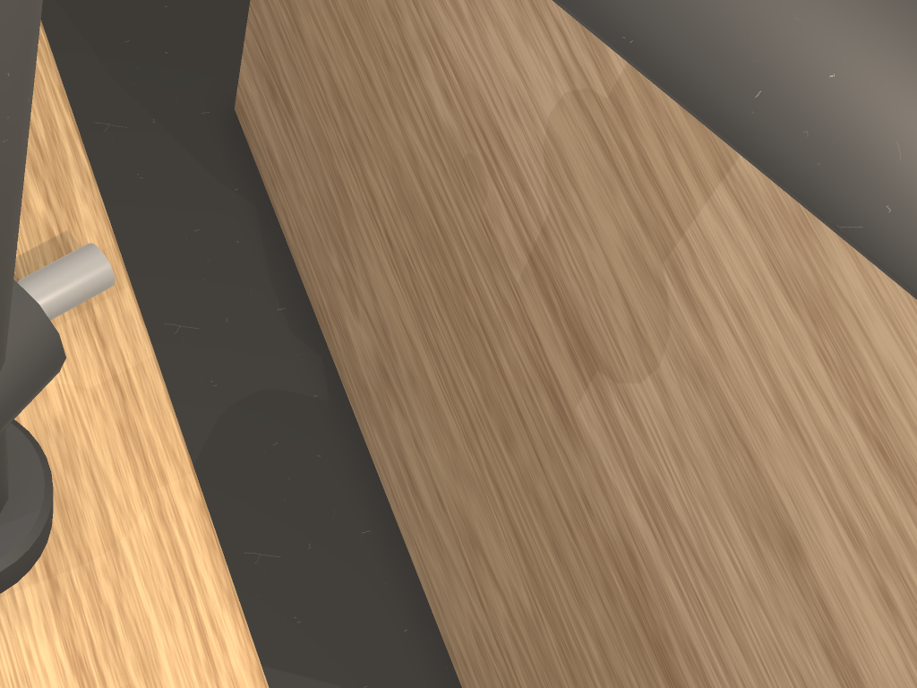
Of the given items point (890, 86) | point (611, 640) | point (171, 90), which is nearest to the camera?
point (890, 86)

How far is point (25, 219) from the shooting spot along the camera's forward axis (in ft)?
3.07

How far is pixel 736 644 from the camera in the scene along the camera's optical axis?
1.01m

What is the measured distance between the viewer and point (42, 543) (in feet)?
2.71

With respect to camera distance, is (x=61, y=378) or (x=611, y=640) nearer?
(x=61, y=378)

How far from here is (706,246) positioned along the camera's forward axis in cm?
93.4

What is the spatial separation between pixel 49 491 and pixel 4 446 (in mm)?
64

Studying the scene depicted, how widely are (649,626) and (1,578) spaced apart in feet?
1.55

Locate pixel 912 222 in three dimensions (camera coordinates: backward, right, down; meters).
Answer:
(-0.343, 0.094, -0.025)

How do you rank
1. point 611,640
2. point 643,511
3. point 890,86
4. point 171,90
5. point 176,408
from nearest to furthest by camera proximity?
point 890,86, point 643,511, point 611,640, point 176,408, point 171,90

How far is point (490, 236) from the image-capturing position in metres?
1.22

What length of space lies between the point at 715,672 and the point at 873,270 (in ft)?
1.14

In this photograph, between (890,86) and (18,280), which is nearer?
(890,86)

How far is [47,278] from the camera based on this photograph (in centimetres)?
89.1

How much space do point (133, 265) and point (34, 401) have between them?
80.1 centimetres

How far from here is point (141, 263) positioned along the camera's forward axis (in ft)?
5.49

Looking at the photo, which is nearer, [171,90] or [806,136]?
[806,136]

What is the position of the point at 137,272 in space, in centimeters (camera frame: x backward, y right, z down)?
(-166.6, -32.2, -7.1)

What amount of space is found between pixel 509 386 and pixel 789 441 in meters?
0.38

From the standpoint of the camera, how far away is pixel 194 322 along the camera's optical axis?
1650 mm

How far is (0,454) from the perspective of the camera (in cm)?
76.3

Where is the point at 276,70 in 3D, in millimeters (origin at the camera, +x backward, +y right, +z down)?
(-1620, -178, -267)

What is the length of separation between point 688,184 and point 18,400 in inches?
15.99
